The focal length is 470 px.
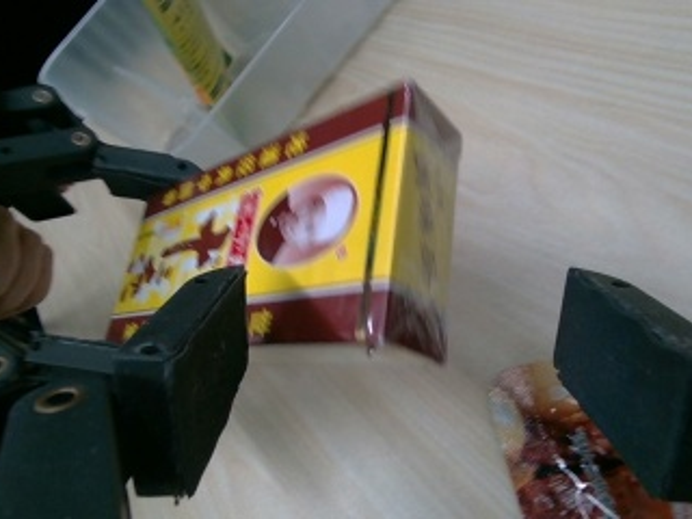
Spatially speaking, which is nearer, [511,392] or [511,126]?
[511,392]

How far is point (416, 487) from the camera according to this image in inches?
6.32

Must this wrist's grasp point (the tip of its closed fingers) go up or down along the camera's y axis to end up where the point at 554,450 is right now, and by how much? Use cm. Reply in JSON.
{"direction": "down", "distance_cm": 5.0}

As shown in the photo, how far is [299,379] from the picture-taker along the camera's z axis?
0.207 metres

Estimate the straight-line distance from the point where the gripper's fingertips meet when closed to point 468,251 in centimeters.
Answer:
9.1

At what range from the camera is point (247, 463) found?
20.0cm

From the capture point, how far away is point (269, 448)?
0.650ft

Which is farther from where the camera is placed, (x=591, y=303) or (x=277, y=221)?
(x=277, y=221)

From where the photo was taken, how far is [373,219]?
9.6 cm

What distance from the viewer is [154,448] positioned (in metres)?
0.064

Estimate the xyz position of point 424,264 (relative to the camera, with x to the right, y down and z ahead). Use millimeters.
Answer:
(16, 1, 97)

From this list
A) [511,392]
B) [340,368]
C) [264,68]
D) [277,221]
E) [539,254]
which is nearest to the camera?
[277,221]

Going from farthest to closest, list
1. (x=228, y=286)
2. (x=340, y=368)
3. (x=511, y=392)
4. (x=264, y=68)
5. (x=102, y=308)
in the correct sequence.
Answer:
(x=102, y=308)
(x=264, y=68)
(x=340, y=368)
(x=511, y=392)
(x=228, y=286)

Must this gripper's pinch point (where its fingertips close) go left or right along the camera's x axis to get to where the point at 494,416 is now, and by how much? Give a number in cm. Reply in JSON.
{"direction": "right", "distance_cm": 3.8}

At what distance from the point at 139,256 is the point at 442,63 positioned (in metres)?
0.190

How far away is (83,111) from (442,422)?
12.46 inches

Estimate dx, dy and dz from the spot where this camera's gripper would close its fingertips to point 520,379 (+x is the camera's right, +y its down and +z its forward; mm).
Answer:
(46, 33, 42)

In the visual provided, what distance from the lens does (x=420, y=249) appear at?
9.6cm

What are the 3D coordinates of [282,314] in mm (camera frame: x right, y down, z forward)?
(-14, 12, 105)

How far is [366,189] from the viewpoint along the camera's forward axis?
0.100m

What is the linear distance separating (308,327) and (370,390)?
0.098 m

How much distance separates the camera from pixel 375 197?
0.098 metres

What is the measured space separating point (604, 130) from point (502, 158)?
41mm

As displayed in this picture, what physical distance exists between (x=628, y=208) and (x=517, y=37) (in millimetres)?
119

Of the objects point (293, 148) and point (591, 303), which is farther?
point (293, 148)

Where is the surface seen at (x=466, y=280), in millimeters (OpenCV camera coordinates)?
(48, 8, 188)

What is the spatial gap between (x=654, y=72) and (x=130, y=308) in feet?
0.722
